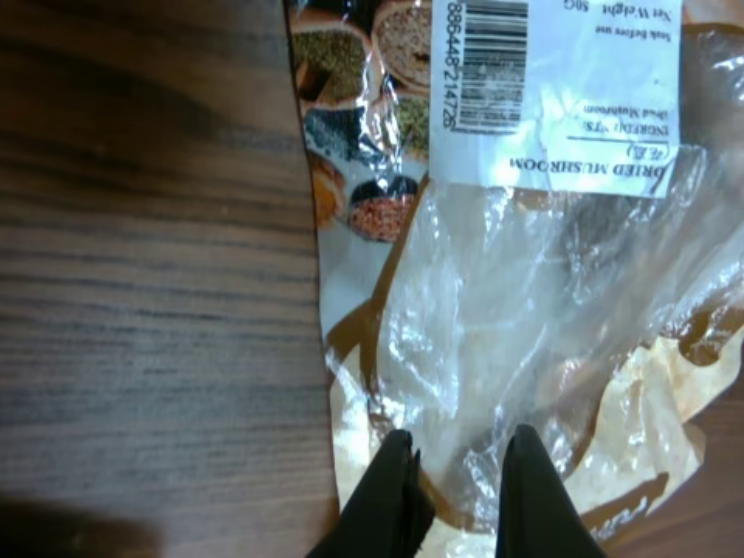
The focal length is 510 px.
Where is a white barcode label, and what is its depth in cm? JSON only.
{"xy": [555, 68], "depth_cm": 9.3}
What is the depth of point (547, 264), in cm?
11.7
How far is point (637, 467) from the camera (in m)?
0.151
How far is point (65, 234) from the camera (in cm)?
9.3
